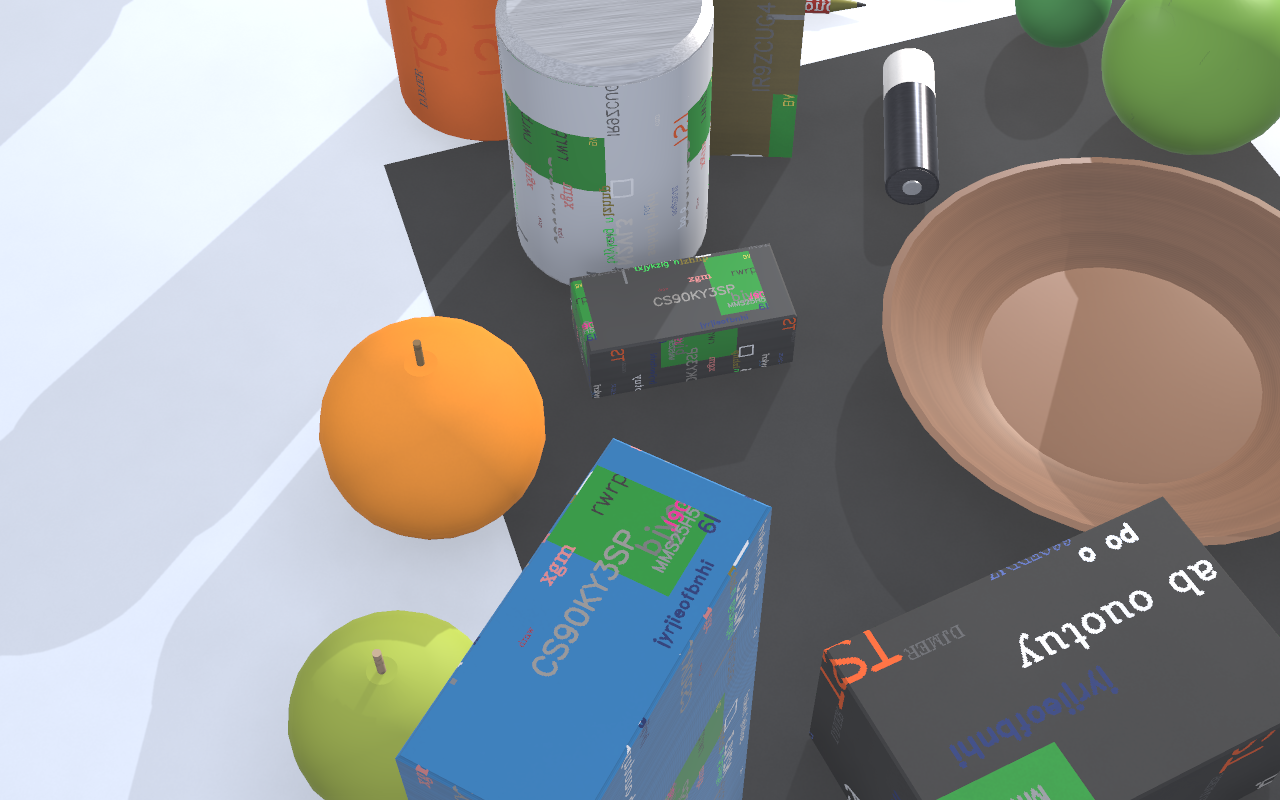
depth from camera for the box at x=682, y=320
about 55.1cm

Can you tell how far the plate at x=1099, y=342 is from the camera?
about 57.2cm

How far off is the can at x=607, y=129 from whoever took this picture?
about 52.4cm

